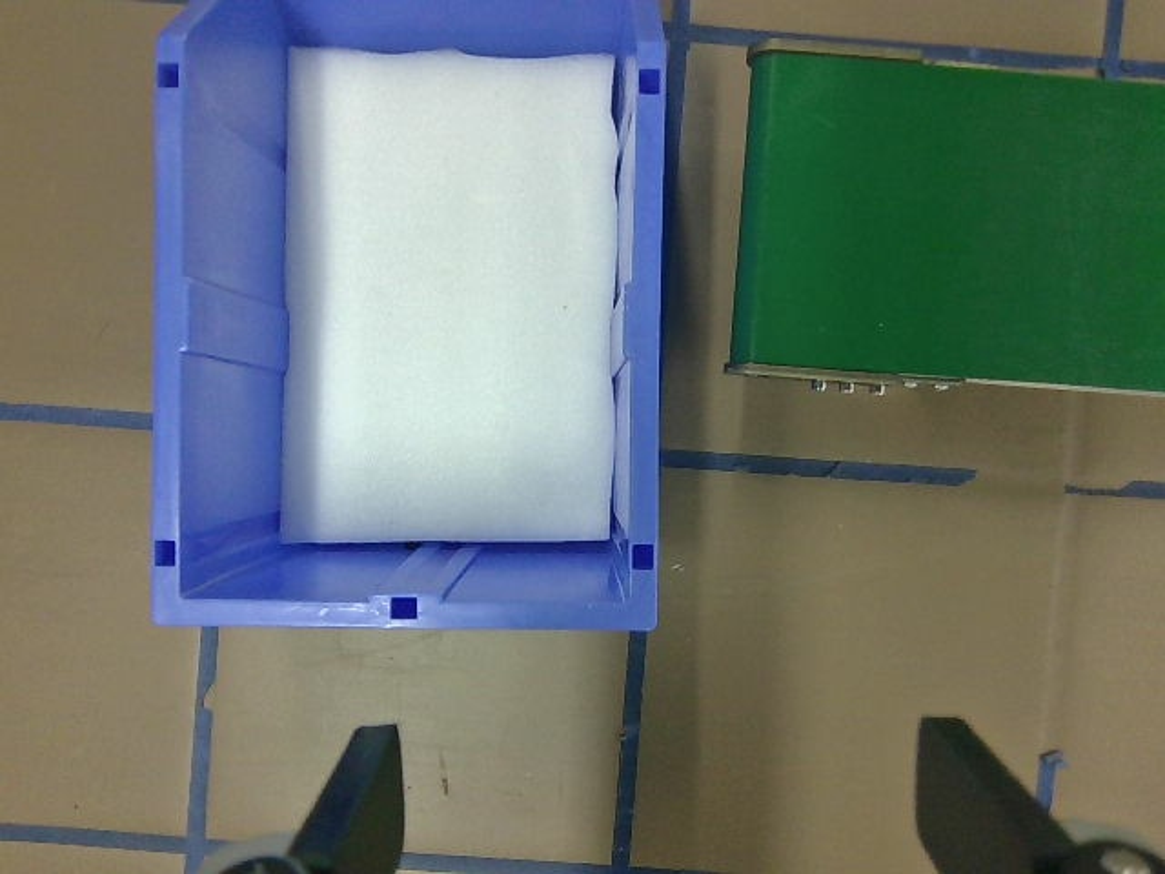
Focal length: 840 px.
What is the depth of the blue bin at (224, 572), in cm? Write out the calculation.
Physical span ≈ 20.2 cm
Opposite edges: (156, 310), (657, 315)
Apparent span = √((657 - 156)² + (315 - 310)²) = 501 px
Distance = focal length · physical span / apparent span = 840 · 20.2 / 501 = 33.9 cm
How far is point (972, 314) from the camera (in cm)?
40.2
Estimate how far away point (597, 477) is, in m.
0.435
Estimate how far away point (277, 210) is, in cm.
42.8
